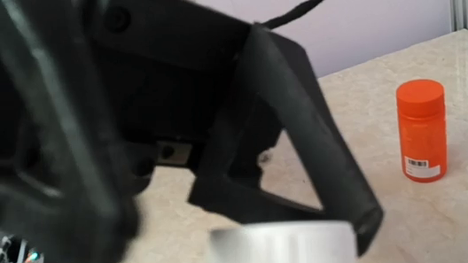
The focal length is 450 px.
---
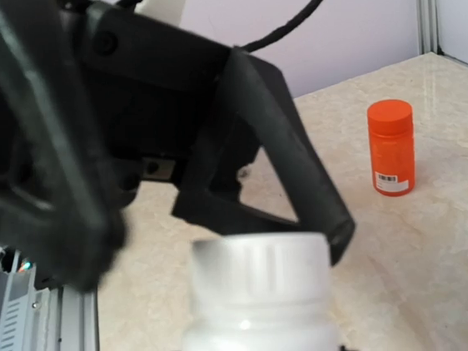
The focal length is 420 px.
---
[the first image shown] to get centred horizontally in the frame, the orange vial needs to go left.
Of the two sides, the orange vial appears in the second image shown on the right.
